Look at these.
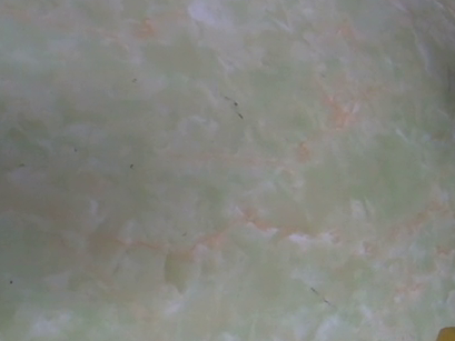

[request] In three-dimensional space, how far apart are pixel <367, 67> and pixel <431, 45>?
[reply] ~10.8 centimeters
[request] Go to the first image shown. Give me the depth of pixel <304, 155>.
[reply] About 28.3 centimeters.
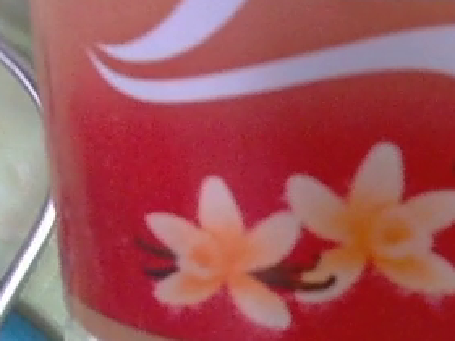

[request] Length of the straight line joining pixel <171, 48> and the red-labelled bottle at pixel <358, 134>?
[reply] It comes to 1.8 centimeters.
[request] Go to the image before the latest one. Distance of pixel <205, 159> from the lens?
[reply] The camera is 24.1 centimeters from pixel <205, 159>.
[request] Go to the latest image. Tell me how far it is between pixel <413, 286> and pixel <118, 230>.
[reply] About 2.8 centimeters apart.
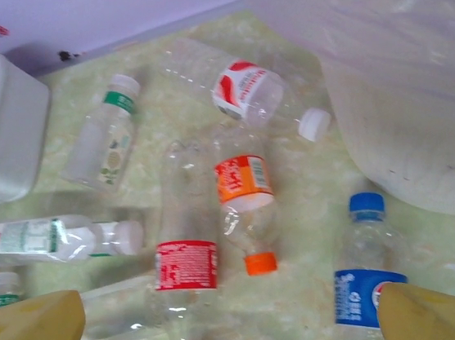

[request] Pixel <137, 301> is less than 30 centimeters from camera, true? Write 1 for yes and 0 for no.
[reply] 0
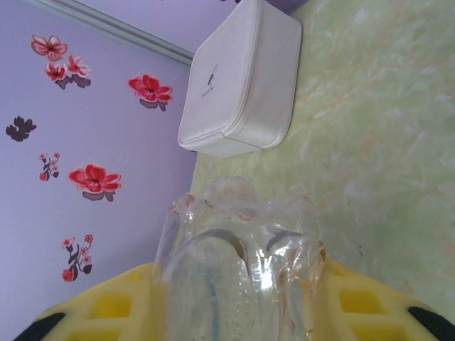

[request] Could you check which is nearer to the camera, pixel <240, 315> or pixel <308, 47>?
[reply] Pretty sure it's pixel <240, 315>.
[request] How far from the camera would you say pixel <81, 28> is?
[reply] 65.9 centimeters.
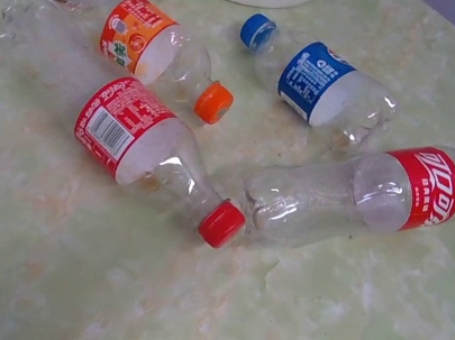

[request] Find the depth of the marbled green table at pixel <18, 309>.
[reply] That's 25.5 centimeters.
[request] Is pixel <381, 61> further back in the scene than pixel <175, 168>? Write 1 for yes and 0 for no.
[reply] 1
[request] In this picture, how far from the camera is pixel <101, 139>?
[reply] That's 28.5 centimeters.
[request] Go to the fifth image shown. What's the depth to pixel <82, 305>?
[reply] 26.8 centimeters, roughly.
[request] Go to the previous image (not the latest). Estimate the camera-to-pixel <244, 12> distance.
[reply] Close to 42.2 centimeters.
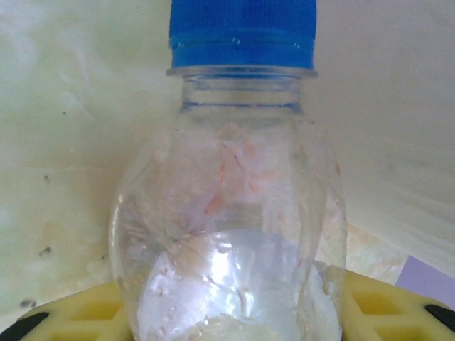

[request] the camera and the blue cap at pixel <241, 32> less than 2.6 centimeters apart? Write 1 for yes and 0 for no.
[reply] 0
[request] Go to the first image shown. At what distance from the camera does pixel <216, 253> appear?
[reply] It's 22.8 centimeters away.
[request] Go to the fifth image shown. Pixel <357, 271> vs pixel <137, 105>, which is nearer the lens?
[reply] That would be pixel <137, 105>.
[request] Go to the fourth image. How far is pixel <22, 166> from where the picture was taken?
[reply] It's 60.7 centimeters away.
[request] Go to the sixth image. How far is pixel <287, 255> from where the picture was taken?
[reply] About 6.6 centimeters from the camera.
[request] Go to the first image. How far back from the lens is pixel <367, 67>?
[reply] Close to 34.7 centimeters.
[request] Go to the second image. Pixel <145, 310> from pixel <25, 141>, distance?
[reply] Around 9.8 centimeters.
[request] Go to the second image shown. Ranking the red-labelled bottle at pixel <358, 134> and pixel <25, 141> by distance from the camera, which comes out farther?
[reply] My answer is pixel <25, 141>.
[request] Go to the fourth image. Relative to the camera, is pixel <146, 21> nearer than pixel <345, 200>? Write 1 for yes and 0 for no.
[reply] 0
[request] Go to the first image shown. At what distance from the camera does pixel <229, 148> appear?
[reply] Approximately 25.2 centimeters.
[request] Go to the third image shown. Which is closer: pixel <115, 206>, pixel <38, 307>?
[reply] Pixel <38, 307>, I think.
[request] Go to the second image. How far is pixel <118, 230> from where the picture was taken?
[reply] 6.3 centimeters or so.
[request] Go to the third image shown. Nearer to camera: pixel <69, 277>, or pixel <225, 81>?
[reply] The nearer one is pixel <225, 81>.
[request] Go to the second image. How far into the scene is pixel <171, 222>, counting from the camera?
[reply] 5.9 centimeters.
